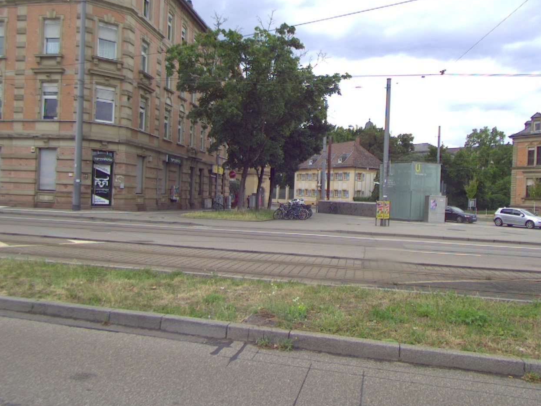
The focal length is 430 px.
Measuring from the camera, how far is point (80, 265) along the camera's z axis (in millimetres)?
6804

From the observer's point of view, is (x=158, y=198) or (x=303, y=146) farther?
(x=303, y=146)

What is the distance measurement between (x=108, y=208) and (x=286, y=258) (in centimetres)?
1670

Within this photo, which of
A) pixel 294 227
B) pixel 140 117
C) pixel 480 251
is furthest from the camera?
pixel 140 117

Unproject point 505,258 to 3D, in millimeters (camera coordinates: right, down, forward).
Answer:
(5837, 1327, 10621)

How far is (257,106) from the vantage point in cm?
2718

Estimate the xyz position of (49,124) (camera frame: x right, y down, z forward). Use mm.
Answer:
(-12572, -4289, 24388)

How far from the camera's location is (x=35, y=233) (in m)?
11.5

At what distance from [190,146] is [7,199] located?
15.4 m

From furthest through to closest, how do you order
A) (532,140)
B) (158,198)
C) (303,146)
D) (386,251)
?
(532,140), (303,146), (158,198), (386,251)

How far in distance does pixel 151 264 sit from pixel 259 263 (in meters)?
2.01

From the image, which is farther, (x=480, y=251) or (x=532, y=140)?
(x=532, y=140)

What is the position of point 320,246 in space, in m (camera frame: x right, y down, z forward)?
(1.32, 1.10, 11.33)

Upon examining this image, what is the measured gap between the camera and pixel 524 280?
7763mm

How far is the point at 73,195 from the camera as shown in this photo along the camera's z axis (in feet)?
76.4

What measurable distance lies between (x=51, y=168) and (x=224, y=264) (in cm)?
2069

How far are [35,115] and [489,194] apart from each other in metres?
72.0

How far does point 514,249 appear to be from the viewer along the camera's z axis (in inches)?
519

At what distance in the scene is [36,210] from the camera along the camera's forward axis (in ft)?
70.5

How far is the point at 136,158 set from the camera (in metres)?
27.9

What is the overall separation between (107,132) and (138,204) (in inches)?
202

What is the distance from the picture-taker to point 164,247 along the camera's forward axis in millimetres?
9848

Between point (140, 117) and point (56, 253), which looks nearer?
point (56, 253)
